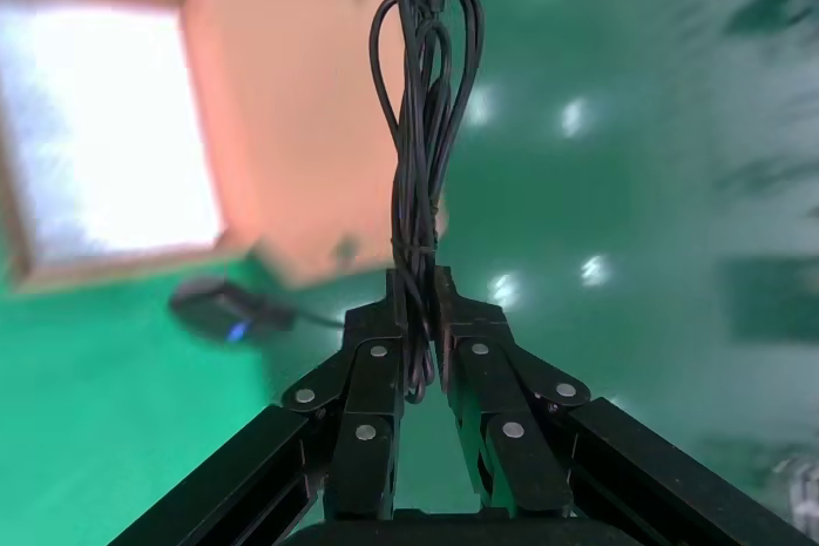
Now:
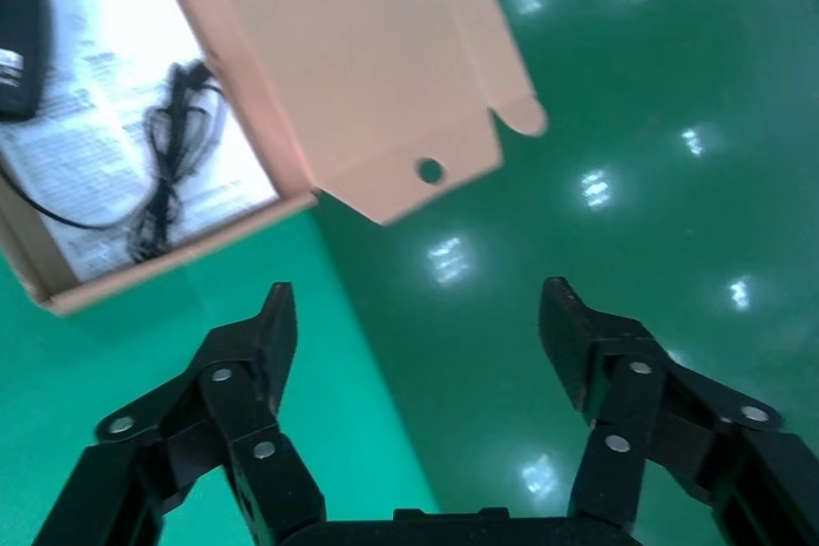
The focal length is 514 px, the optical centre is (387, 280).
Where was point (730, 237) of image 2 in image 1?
hidden
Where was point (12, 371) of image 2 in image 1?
out of view
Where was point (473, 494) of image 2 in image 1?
out of view
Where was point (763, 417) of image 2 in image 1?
on the gripper
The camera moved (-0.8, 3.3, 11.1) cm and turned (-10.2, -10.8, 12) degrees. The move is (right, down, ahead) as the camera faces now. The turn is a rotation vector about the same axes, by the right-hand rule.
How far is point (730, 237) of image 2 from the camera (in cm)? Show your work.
Same point in image 1: hidden, so can't triangulate
Estimated depth ≈ 68.6 cm
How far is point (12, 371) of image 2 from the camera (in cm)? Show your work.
Same point in image 1: out of view, so can't triangulate
Estimated depth ≈ 31.2 cm
